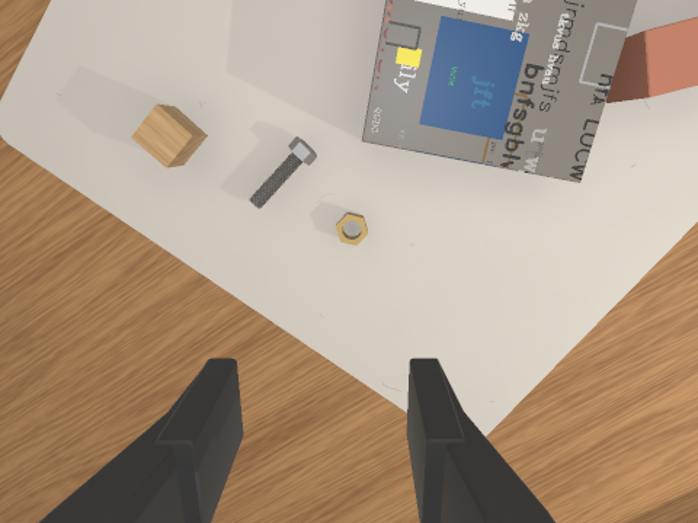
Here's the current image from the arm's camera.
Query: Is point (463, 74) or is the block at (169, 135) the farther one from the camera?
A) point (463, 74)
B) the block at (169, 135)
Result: B
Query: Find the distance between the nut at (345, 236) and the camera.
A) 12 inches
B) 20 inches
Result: A
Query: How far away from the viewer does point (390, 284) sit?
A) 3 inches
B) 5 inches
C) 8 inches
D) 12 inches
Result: D
